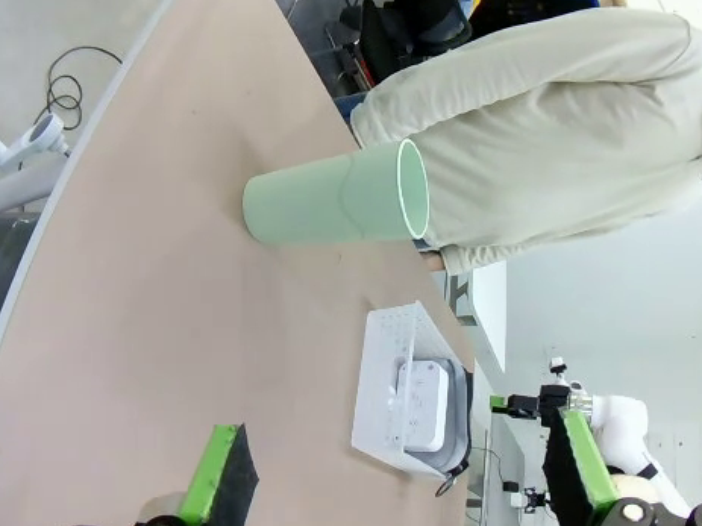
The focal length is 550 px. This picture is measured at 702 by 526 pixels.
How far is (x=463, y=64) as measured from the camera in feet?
2.60

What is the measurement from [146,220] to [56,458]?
18.4cm

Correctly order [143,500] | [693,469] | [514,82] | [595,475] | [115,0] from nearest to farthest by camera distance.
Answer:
[595,475], [143,500], [514,82], [115,0], [693,469]

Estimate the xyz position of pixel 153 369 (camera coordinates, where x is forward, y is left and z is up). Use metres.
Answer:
(0.383, 0.147, -0.078)

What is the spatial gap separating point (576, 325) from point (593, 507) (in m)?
3.48

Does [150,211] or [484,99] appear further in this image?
[484,99]

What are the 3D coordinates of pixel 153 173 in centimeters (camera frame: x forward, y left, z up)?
(40.2, 15.3, 7.0)

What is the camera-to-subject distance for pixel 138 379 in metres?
0.37

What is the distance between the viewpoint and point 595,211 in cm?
90.2

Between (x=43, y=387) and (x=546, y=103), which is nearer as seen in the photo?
(x=43, y=387)

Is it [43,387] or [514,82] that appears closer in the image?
[43,387]

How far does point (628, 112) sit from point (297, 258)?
572 mm

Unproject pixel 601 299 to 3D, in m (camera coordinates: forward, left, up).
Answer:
(2.986, -1.471, -0.207)

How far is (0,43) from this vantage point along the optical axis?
1154mm

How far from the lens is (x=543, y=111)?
2.672 ft

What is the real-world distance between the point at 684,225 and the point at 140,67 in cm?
259.2

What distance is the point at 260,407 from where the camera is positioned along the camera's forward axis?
1.645 ft

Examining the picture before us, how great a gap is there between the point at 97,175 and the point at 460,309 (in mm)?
1389

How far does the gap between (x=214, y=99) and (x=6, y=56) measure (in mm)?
1115

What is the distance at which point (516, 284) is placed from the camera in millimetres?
3132

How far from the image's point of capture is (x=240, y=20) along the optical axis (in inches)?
20.52

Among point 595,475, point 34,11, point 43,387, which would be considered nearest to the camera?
point 595,475

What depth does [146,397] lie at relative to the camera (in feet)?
1.22
